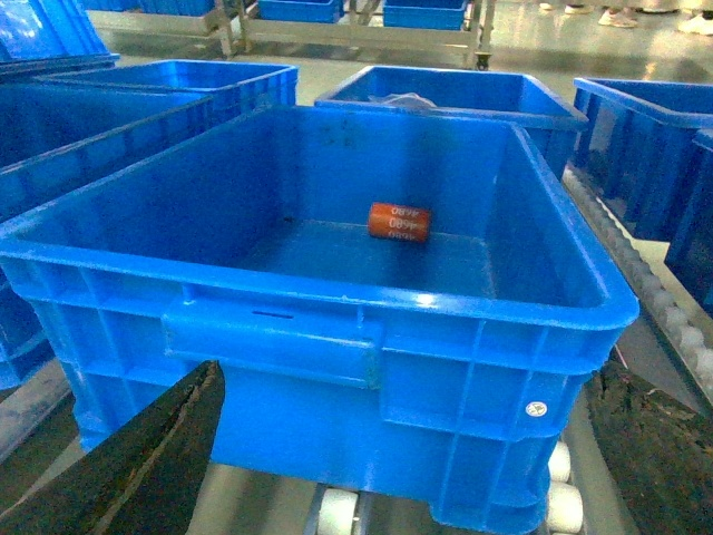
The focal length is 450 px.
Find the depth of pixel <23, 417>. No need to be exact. about 31 cm
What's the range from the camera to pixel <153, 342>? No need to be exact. about 24 cm
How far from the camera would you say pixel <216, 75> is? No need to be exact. about 103 cm
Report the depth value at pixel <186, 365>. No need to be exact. about 24 cm
